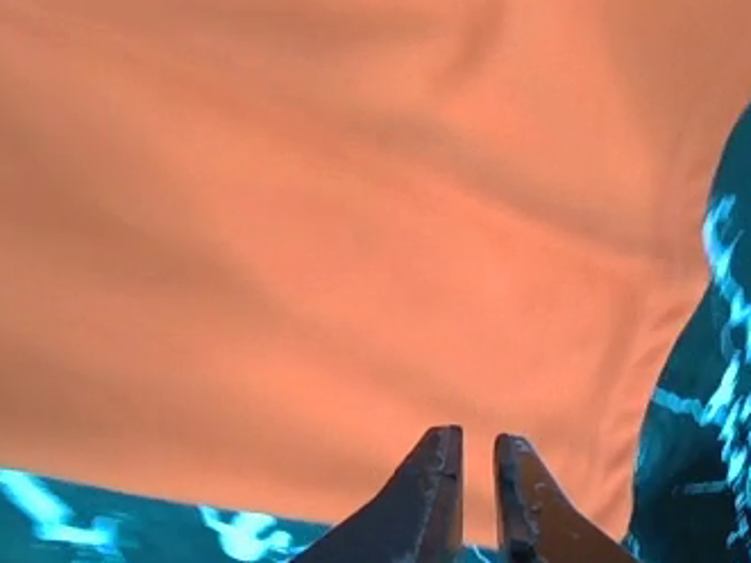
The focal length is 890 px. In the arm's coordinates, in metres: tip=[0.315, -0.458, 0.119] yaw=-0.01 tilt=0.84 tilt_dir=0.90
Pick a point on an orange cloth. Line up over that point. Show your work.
Orange cloth: at (237, 137)
Where the gripper would land: (263, 336)
Gap right in the picture ≈ -0.005 m
Gap up in the picture ≈ 0.050 m
Picture right, in the arm's axes = (cos(yaw), sin(yaw)) = (cos(-0.01), sin(-0.01)) = (1.000, -0.010)
Picture up, in the arm's axes = (-sin(yaw), cos(yaw)) = (0.010, 1.000)
Move = gap right * picture right + gap up * picture up = -0.005 * (1.000, -0.010) + 0.050 * (0.010, 1.000) = (-0.005, 0.050) m
New position = tip + move = (0.315, -0.458) + (-0.005, 0.050) = (0.310, -0.408) m
Length of the move = sqrt((-0.005)^2 + 0.050^2) = 0.050 m
Lined up before the move (within 0.02 m)? 0.050 >= 0.02, so no
